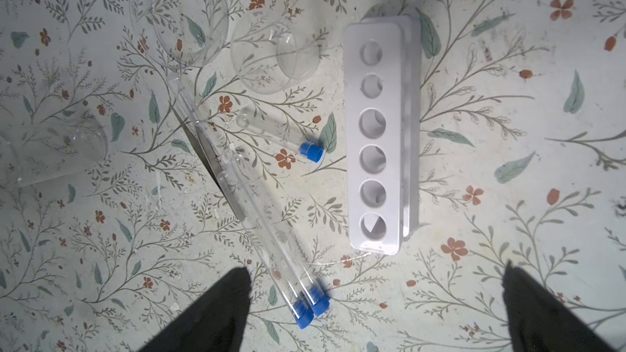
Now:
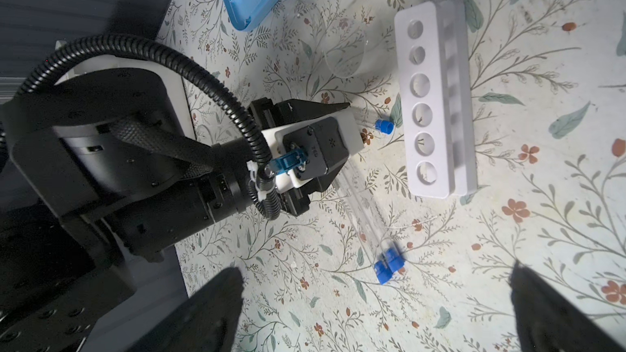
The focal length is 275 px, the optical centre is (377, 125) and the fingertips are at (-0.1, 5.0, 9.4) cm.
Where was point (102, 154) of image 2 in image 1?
out of view
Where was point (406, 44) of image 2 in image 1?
[357, 69]
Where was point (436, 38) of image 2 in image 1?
[398, 70]
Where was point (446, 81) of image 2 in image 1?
[405, 122]
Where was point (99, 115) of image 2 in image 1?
out of view
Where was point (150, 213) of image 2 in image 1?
out of view
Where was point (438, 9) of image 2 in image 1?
[402, 34]
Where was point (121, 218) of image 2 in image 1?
out of view
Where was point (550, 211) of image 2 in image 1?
[487, 251]
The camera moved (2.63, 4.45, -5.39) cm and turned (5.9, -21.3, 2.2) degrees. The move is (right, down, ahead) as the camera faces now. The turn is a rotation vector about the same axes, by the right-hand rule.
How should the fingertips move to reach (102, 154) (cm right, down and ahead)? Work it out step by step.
Same point in image 1: out of view, so can't triangulate
Depth ≈ 15.2 cm
Right of the camera = (x - centre x) * depth / focal length = (102 - 377) * 15.2 / 275 = -15.2 cm
Down from the camera = (y - centre y) * depth / focal length = (154 - 125) * 15.2 / 275 = 1.6 cm
Offset = (right, down, depth) - fingertips = (-15.2, 1.6, 15.2) - (-0.1, 5.0, 9.4) = (-15.1, -3.4, 5.8) cm
Between the fingers? no
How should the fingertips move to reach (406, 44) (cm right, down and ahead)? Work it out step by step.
Same point in image 1: (357, 69)
Lens distortion: small
With the camera's turn undone = (357, 69) rotated by (-5.9, 21.3, -2.2) degrees = (460, 95)
Shift in x = 460 - 406 = 54 px
Pixels from centre = 460 - 377 = 83 px
Depth = (focal length * move right - pixels from centre * move ahead) / shift = (275 * 2.63 - 83 * (-5.39)) / 54 = (723.25 - (-447.37)) / 54 = 1170.62 / 54 = 21.7 cm
Right of the camera ≈ 2.3 cm
Down from the camera ≈ -6.0 cm
Offset = (right, down, depth) - fingertips = (2.3, -6.0, 21.7) - (-0.1, 5.0, 9.4) = (2.4, -11.0, 12.3) cm
Between the fingers? no
